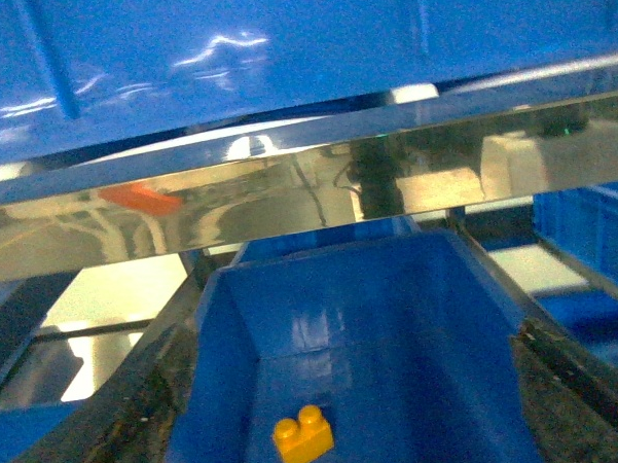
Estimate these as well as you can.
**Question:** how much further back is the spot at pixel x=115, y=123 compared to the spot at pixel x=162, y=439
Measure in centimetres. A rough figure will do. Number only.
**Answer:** 11

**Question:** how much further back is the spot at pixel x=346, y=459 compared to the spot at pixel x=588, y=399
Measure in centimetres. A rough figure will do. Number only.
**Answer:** 40

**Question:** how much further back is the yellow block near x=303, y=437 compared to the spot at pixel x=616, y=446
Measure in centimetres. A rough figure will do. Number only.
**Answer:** 40

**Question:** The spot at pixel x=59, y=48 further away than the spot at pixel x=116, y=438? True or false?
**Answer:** true

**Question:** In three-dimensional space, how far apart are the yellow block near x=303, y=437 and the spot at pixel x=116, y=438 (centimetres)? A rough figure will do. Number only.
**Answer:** 45

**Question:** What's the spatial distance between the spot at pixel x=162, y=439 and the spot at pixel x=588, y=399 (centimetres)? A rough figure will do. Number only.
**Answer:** 8

